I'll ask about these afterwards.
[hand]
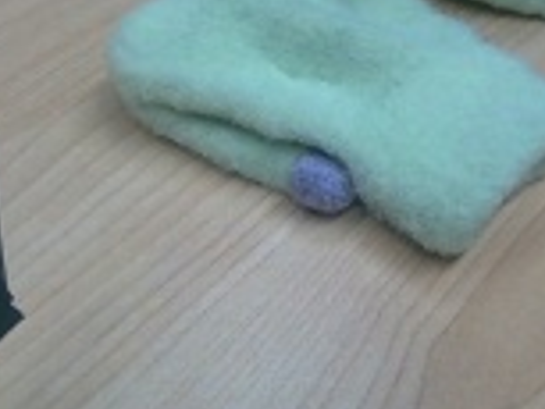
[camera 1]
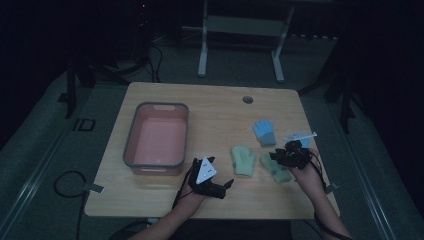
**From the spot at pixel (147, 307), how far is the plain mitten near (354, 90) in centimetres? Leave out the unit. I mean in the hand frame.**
7.0

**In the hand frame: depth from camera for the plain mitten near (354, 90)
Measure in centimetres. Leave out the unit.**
18.6

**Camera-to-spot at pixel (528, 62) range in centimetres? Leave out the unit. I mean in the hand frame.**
22.6

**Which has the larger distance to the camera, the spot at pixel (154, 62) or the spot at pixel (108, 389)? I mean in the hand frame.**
spot at pixel (154, 62)

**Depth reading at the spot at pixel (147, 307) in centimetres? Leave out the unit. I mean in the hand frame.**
16.4

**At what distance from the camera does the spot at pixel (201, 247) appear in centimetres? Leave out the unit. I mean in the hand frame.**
17.6

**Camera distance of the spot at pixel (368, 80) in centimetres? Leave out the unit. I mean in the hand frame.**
18.9

